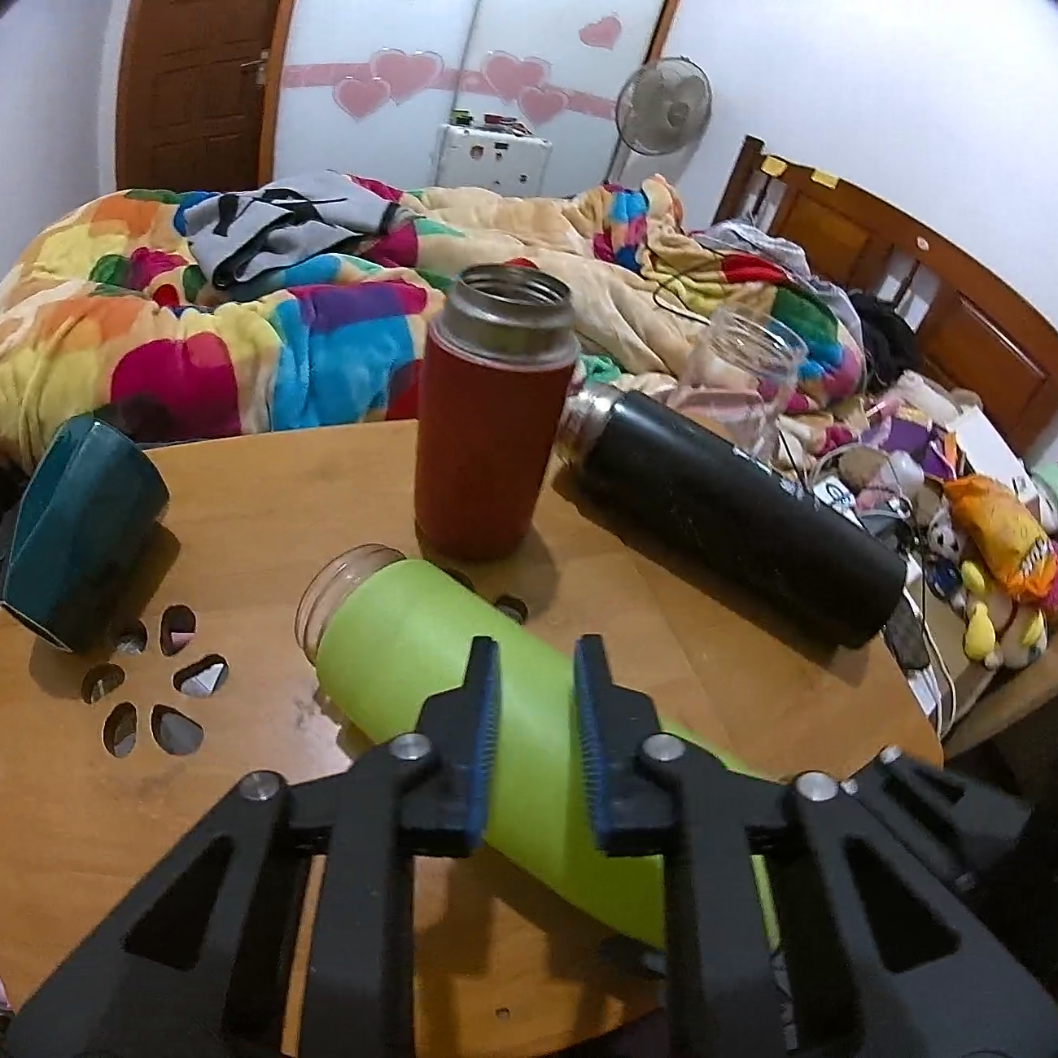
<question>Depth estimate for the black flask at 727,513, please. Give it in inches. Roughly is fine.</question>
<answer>around 10 inches</answer>
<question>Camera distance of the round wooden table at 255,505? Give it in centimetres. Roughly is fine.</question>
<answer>around 24 centimetres</answer>
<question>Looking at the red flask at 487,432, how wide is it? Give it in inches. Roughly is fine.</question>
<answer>around 2 inches</answer>
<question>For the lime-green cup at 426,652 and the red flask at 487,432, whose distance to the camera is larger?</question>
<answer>the red flask</answer>
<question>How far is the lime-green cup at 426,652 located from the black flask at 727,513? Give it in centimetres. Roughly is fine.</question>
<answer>around 17 centimetres</answer>
